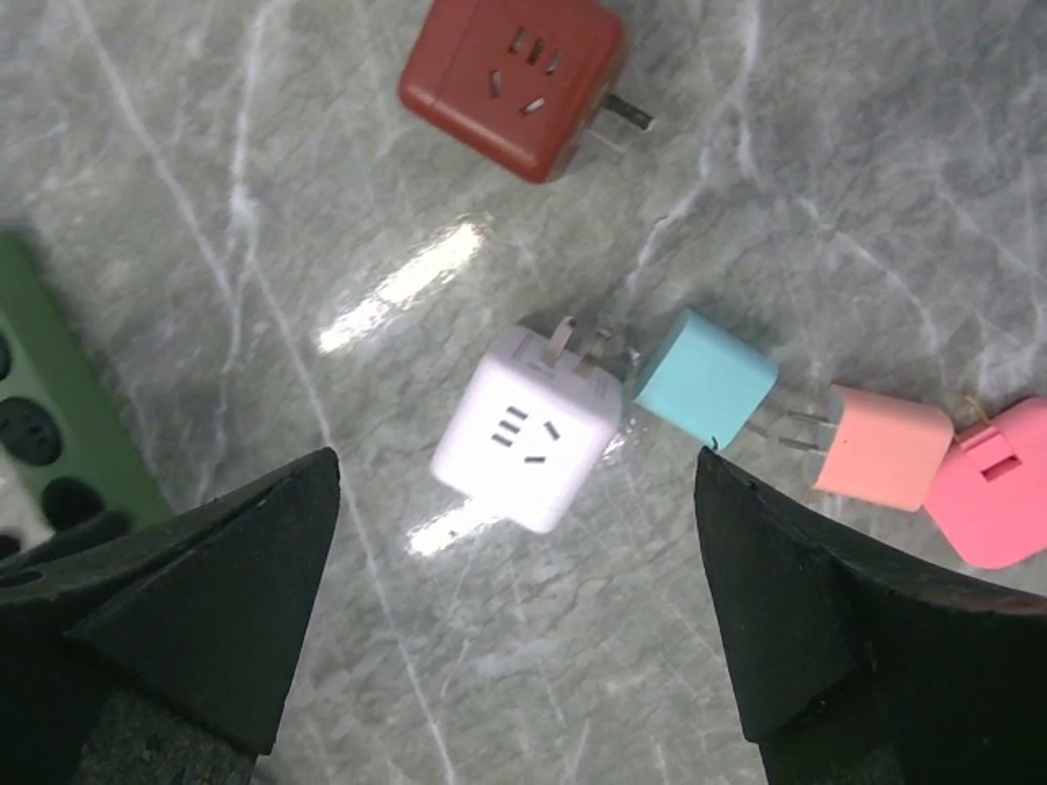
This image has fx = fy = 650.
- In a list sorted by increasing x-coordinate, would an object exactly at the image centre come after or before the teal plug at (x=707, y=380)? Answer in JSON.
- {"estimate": "before"}
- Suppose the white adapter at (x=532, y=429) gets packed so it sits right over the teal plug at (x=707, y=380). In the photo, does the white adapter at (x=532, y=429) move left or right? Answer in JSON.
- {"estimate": "right"}
